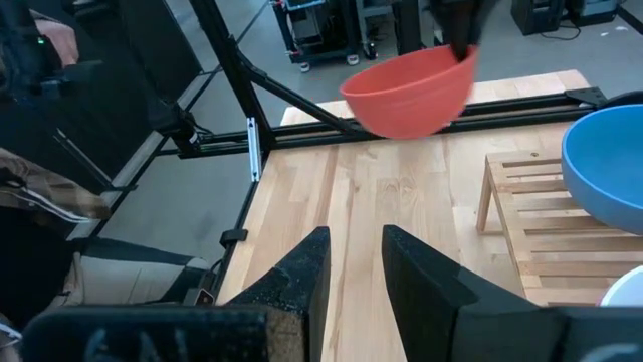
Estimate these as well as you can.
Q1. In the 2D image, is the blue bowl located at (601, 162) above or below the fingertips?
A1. above

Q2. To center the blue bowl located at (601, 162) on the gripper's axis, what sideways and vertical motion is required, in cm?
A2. 30.2 centimeters right and 4.9 centimeters down

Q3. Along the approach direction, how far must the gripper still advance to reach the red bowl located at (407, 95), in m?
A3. 0.222 meters

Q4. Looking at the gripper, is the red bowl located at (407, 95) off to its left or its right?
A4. right

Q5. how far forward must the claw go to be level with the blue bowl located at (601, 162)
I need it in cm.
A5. 25.0 centimeters

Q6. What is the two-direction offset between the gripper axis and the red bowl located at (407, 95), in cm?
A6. 7.0 centimeters right and 2.6 centimeters up

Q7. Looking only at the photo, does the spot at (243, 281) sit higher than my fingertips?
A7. no

